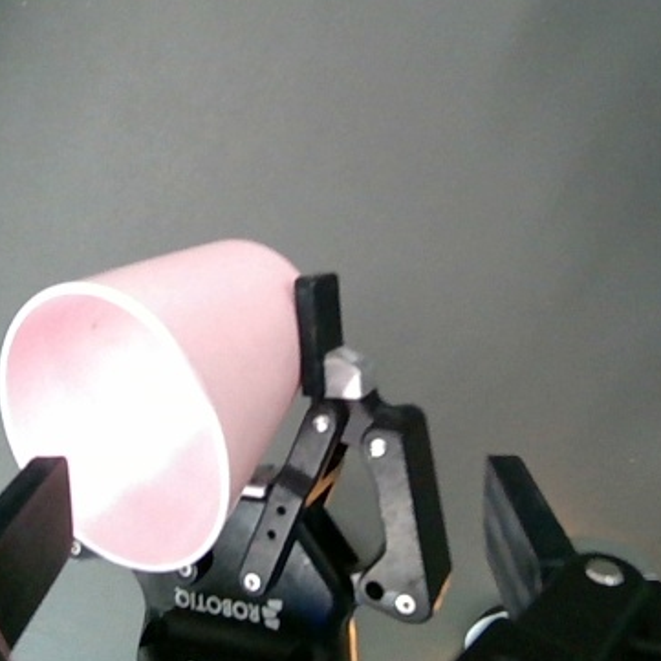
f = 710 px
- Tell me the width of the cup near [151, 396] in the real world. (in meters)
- 0.081 m.
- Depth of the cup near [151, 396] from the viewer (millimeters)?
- 220 mm.
